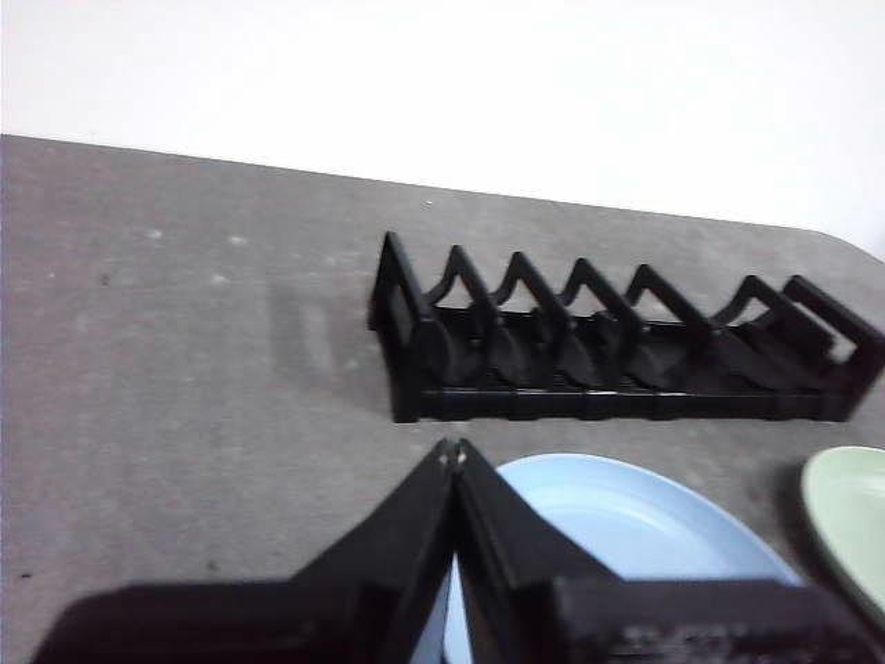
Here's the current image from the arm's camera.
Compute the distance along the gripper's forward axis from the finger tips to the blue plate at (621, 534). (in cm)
17.9 cm
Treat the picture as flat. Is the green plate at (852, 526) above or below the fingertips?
Below
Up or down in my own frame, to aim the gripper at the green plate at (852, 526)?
Down
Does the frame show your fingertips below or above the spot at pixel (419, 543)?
Above
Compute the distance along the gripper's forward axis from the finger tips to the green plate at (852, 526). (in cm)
22.9 cm
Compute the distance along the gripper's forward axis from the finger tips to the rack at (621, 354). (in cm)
29.1 cm
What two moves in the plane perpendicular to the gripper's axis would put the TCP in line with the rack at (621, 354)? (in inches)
4.6 in right; 3.8 in down
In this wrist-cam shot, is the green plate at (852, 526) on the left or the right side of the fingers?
Right
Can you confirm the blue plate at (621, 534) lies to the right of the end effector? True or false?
True
